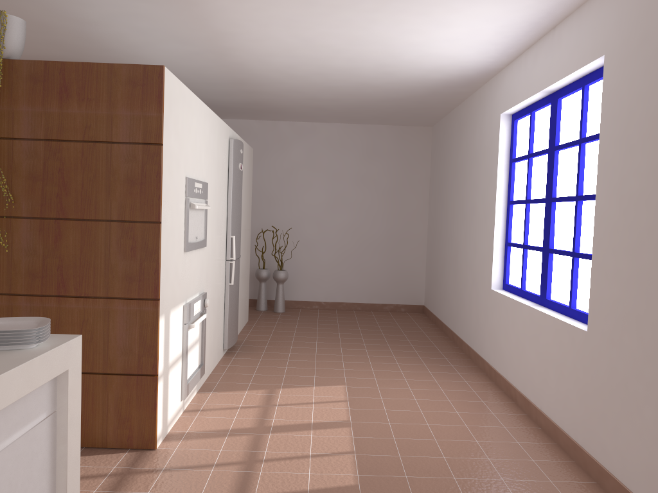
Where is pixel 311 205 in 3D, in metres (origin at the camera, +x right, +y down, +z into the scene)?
(-0.24, -0.56, 7.64)

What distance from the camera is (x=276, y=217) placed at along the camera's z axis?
25.1ft

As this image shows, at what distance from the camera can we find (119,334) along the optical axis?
9.72 feet

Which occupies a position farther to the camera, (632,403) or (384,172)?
(384,172)

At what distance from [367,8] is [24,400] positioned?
2728 millimetres

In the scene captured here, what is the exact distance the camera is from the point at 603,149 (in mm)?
2886

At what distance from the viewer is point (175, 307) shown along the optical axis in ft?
10.8

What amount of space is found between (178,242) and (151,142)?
2.16 ft

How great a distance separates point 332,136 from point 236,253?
3.04m

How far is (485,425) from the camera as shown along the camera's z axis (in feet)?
11.6

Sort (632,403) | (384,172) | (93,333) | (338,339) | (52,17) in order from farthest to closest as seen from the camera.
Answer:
1. (384,172)
2. (338,339)
3. (52,17)
4. (93,333)
5. (632,403)

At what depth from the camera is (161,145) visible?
9.62 feet

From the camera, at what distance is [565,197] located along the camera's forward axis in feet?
11.6

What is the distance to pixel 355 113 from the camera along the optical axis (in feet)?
22.3

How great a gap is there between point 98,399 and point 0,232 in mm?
1000

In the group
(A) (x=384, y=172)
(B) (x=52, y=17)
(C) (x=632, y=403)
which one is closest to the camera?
(C) (x=632, y=403)

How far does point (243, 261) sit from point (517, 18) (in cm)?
367

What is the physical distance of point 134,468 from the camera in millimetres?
2778

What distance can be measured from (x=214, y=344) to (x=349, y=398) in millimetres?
1258

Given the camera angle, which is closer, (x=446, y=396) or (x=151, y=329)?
(x=151, y=329)

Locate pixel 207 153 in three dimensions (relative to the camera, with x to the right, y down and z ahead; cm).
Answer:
(-86, -66, 402)

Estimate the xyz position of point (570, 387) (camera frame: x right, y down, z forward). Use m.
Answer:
(1.34, 0.78, 3.16)

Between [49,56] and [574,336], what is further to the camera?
[49,56]
